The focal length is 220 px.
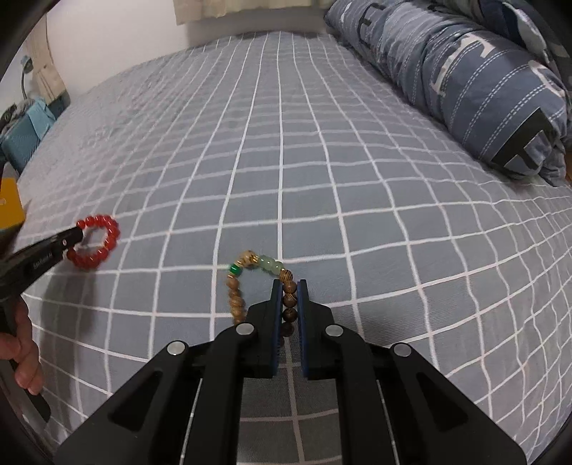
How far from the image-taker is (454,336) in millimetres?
112

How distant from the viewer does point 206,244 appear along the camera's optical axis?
0.17m

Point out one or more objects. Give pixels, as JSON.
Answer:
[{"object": "brown wooden bead bracelet", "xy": [234, 293]}, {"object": "red bracelet", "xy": [111, 233]}]

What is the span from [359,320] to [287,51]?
73.6cm

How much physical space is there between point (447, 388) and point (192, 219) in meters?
0.20

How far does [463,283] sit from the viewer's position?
13.1 cm

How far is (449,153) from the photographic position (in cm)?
24.2

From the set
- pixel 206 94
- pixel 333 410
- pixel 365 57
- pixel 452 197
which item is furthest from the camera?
pixel 365 57

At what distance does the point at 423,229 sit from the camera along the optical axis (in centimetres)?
16.0

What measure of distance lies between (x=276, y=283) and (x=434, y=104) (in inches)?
16.06

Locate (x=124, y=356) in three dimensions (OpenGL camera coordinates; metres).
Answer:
(-0.127, -0.094, -0.110)

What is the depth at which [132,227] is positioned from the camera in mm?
180

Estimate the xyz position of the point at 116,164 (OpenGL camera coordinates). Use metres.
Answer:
(-0.284, 0.110, -0.257)

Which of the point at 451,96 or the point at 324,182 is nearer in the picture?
the point at 324,182

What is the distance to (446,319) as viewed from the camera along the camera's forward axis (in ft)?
0.39

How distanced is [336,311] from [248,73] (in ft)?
1.89

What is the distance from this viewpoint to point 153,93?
44.1 centimetres

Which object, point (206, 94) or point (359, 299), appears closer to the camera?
point (359, 299)
